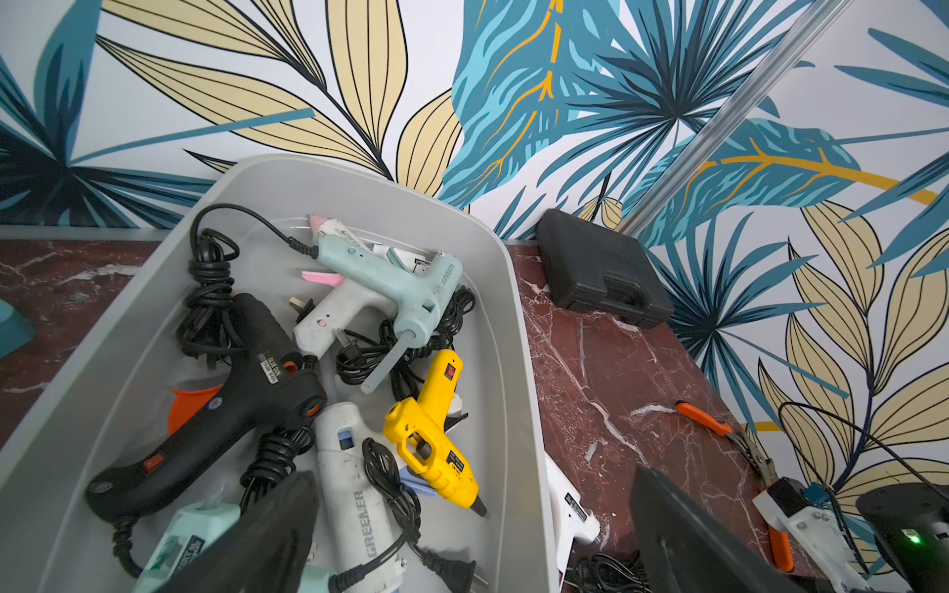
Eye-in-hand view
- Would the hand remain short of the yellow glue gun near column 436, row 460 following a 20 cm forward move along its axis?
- no
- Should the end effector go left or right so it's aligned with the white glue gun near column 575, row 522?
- right
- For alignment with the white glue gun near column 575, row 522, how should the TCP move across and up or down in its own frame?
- 4 in to the right, then 10 in down
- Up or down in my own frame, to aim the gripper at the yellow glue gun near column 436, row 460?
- down
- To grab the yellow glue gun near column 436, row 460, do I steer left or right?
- left
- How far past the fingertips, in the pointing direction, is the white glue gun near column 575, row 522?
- 6 in
